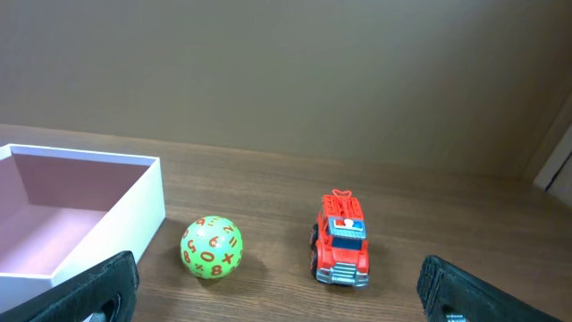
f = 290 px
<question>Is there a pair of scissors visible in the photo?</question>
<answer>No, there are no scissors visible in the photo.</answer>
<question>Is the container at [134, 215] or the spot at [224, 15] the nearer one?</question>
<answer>container at [134, 215]</answer>
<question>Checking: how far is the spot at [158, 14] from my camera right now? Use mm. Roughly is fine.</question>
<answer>520</answer>
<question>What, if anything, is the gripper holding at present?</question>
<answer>The gripper is not holding anything.</answer>
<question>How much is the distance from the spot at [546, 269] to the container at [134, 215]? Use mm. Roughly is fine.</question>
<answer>510</answer>
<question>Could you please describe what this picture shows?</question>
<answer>The picture shows a green ball with red markings, a red toy vehicle and part of a white, open-topped box on a brown surface, with a plain panel or wall behind them and dark gripper fingers at the lower edges.</answer>
